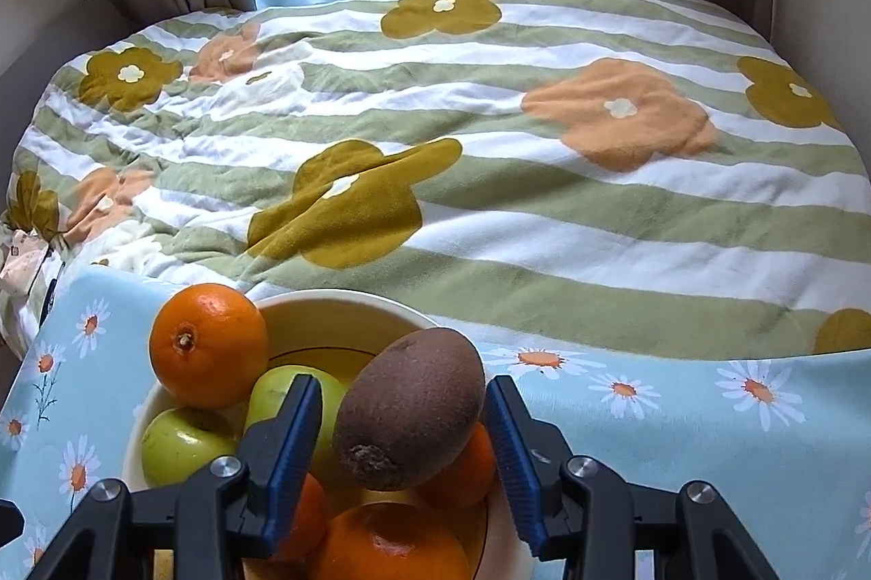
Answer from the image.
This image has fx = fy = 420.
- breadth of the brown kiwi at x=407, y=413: 0.038 meters
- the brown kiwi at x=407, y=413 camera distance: 0.108 meters
